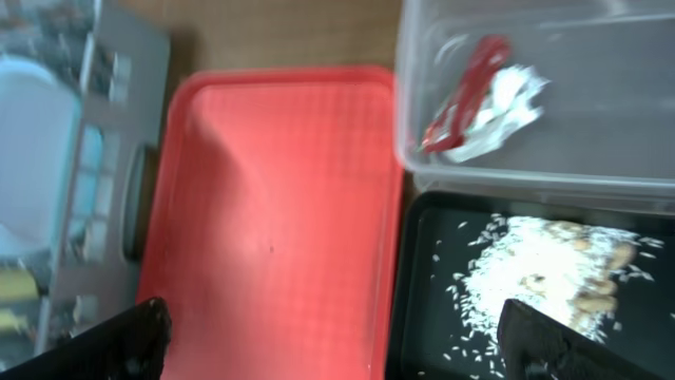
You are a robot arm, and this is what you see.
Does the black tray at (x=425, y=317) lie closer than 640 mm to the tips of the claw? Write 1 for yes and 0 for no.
1
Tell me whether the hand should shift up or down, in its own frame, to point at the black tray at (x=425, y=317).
down
